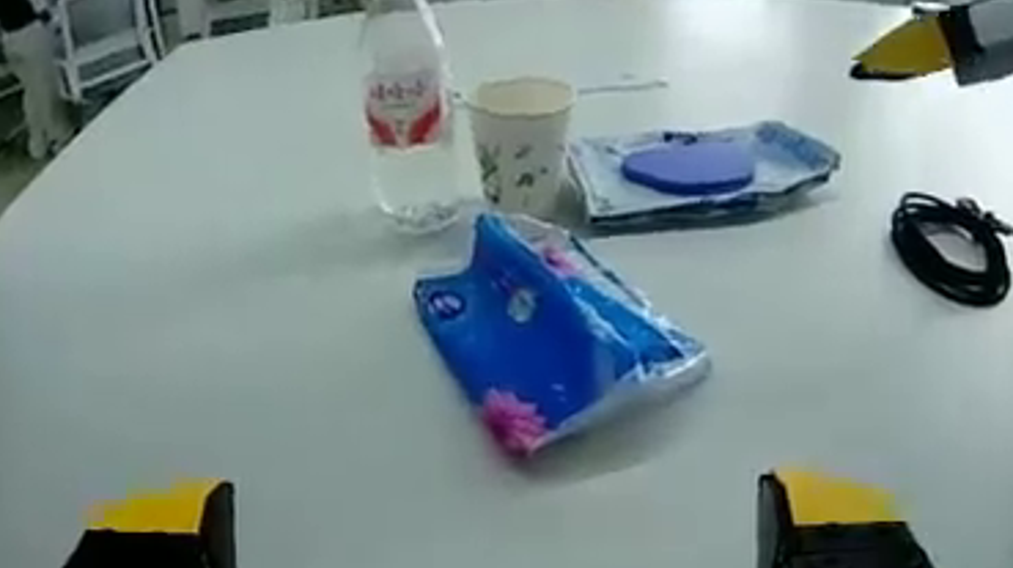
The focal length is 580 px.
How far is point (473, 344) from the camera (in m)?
0.279
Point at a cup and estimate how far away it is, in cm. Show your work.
Location: (528, 141)
Opposite edges: (472, 136), (565, 150)
Size in pixels = √((565 − 472)² + (150 − 136)²) = 94 px
Real size ≈ 5.8 cm
Depth = focal length × real size ÷ size in pixels = 580 × 5.8 ÷ 94 = 35.8 cm
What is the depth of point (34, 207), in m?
0.464
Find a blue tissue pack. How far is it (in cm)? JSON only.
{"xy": [792, 160], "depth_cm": 41.3}
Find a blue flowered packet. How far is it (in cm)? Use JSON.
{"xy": [547, 344], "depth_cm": 26.6}
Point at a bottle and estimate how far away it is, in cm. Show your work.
Location: (407, 97)
Opposite edges: (366, 97), (448, 89)
Size in pixels = √((448 − 366)² + (97 − 89)²) = 82 px
Real size ≈ 4.9 cm
Depth = focal length × real size ÷ size in pixels = 580 × 4.9 ÷ 82 = 34.7 cm
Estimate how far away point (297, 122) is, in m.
0.577
